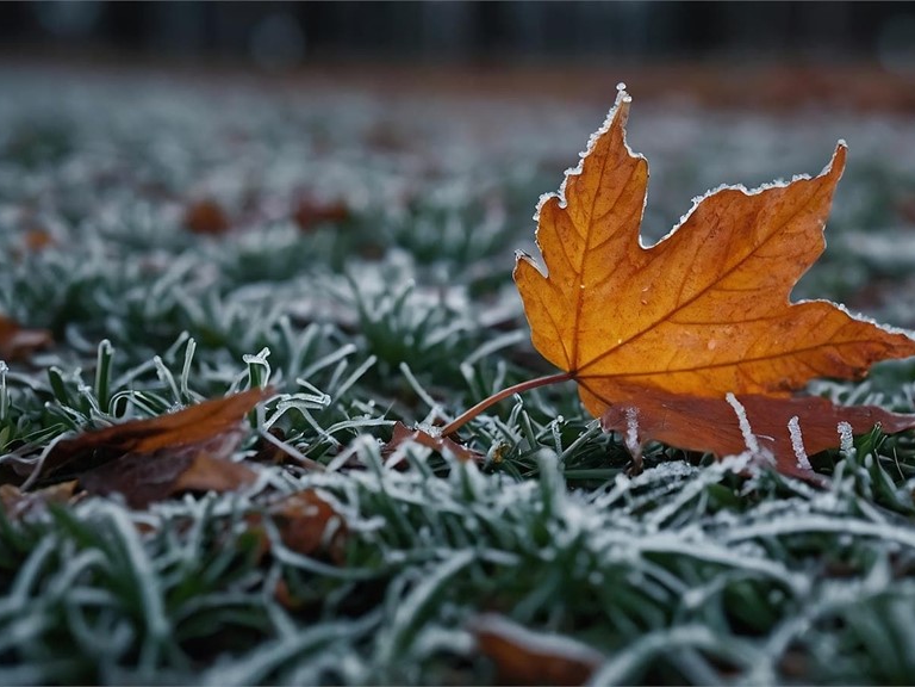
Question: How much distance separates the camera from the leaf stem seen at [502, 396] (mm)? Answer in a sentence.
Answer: The depth of the leaf stem seen at [502, 396] is 326 mm.

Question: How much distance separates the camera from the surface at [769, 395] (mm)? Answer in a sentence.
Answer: The depth of the surface at [769, 395] is 336 mm.

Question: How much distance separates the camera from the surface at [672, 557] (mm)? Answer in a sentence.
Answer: The depth of the surface at [672, 557] is 287 mm.

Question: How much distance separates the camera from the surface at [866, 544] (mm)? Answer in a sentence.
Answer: The depth of the surface at [866, 544] is 291 mm.

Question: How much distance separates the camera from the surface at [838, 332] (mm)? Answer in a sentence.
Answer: The depth of the surface at [838, 332] is 326 mm.

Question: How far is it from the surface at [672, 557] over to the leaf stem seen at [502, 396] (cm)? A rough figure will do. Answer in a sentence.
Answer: In the real scene, the surface at [672, 557] and the leaf stem seen at [502, 396] are separated by 6 cm, point to point.

